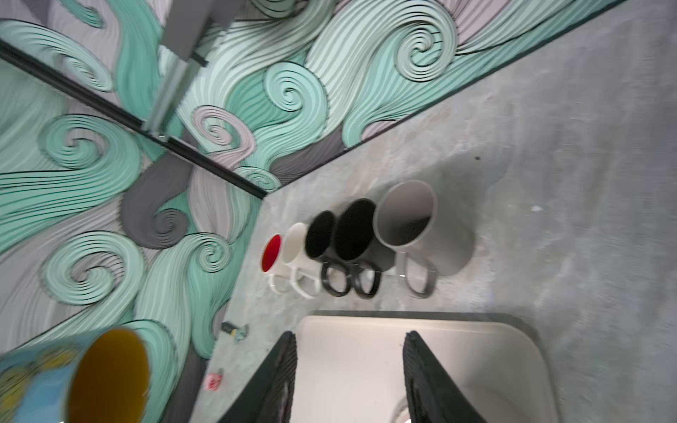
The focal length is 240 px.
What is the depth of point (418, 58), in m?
0.452
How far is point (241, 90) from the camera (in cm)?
57.7
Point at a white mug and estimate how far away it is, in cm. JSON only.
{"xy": [302, 265], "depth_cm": 43.8}
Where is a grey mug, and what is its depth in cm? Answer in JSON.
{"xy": [428, 235], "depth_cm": 24.4}
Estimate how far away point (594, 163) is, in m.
0.262
